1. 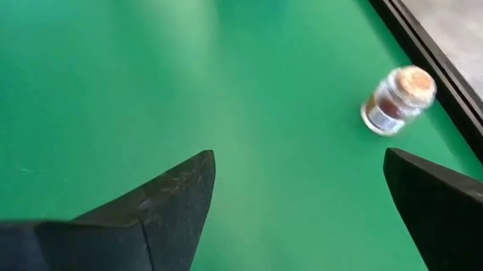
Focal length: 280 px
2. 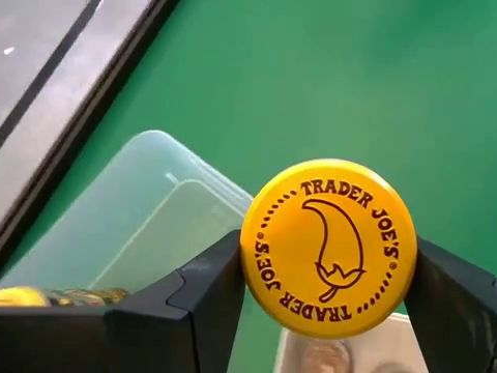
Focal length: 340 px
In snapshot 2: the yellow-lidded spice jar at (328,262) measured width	4.6 cm
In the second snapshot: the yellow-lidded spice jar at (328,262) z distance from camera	8.8 cm
